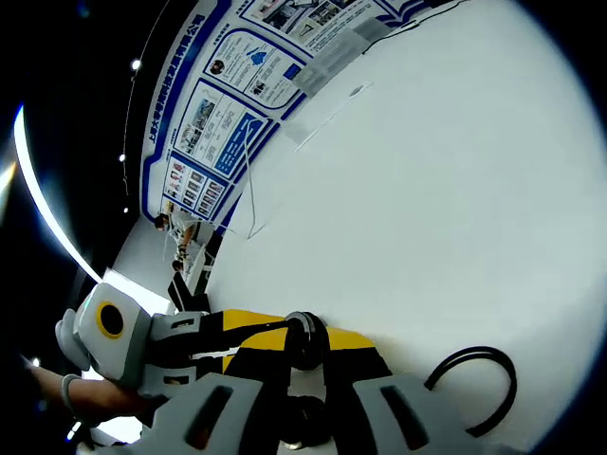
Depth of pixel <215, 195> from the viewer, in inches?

115.8 in

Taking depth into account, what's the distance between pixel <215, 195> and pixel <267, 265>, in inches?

122.1 in

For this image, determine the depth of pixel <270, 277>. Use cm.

24.1 cm

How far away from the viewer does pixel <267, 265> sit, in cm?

26.4 cm

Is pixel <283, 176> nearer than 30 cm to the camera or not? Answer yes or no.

no

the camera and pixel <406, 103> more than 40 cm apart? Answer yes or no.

no

